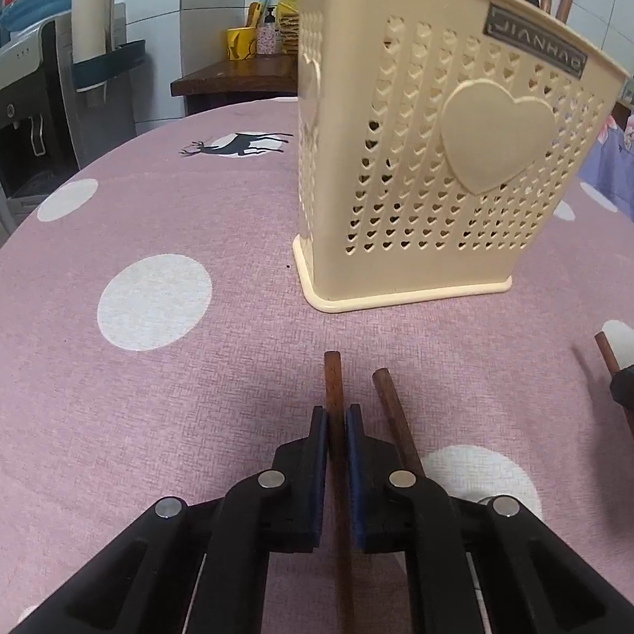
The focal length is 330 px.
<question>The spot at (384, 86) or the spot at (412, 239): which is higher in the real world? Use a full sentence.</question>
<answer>The one that's higher is the spot at (384, 86).</answer>
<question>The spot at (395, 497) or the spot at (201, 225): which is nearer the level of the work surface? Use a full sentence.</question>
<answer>The one that's lower is the spot at (201, 225).</answer>
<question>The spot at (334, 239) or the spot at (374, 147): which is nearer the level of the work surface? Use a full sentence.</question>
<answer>Of the spot at (334, 239) and the spot at (374, 147), the spot at (334, 239) is lower.</answer>
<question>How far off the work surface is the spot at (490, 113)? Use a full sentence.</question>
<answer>Measured up from the work surface, the spot at (490, 113) is at 10.8cm.</answer>
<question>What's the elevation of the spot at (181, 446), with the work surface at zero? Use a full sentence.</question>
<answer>The spot at (181, 446) is 0.0cm above the work surface.</answer>
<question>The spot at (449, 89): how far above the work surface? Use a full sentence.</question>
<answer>The spot at (449, 89) is 11.3cm above the work surface.</answer>
